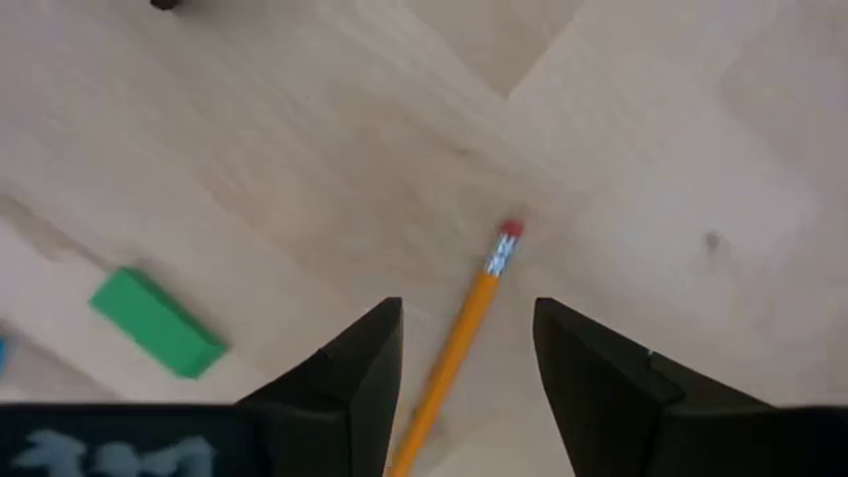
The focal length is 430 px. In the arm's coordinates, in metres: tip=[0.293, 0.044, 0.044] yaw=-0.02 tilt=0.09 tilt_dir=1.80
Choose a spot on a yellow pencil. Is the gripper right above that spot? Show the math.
Yellow pencil: pixel (481, 296)
Going straight down, the gripper lands at: (457, 249)
Error right in the image: about 0.009 m
Error up in the image: about -0.018 m
Image right, in the arm's axes = (cos(yaw), sin(yaw)) = (cos(-0.02), sin(-0.02)) = (1.000, -0.020)
Image up, in the arm's axes = (-sin(yaw), cos(yaw)) = (0.020, 1.000)
Move = error right * image right + error up * image up = 0.009 * (1.000, -0.020) + (-0.018) * (0.020, 1.000) = (0.009, -0.018) m
Target = tip + move = (0.293, 0.044) + (0.009, -0.018) = (0.302, 0.026) m
Length of the move = sqrt(0.009^2 + (-0.018)^2) = 0.02012 m
Lined up (within 0.02 m)? 0.02012 >= 0.02, so no
